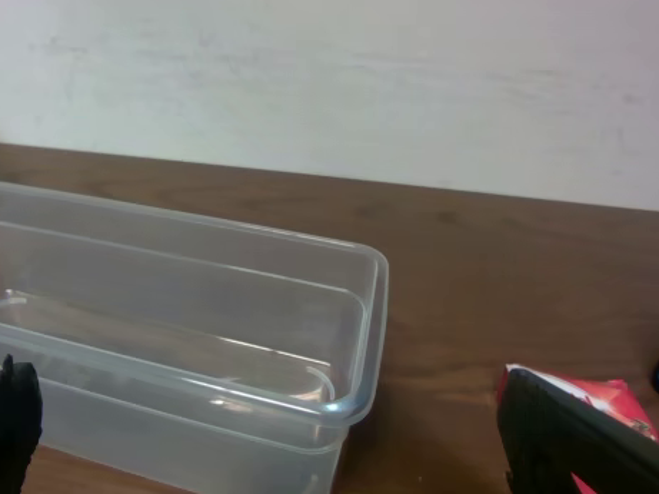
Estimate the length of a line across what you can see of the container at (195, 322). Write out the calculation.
True size ≈ 15.7 cm
Opposite edges: (72, 453), (115, 203)
Size in pixels = √((115 − 72)² + (453 − 203)²) = 254 px
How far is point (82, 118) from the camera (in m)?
0.637
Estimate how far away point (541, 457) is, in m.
0.082
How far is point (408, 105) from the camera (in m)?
0.546
